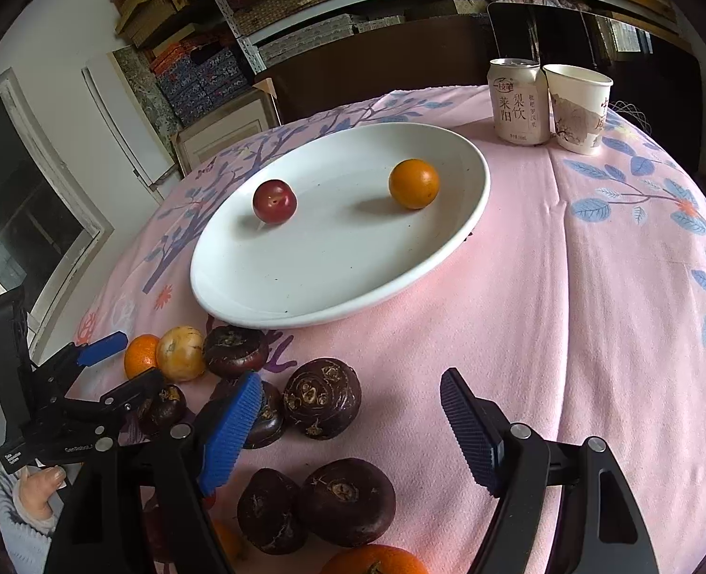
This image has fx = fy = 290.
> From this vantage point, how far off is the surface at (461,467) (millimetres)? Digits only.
104
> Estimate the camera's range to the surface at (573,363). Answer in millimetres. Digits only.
110
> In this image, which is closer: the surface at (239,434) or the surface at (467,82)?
surface at (239,434)
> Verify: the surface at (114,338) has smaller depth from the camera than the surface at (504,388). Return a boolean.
false
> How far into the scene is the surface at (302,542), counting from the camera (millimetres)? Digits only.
85
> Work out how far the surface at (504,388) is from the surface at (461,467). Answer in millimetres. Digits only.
43
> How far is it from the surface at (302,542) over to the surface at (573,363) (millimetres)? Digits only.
150
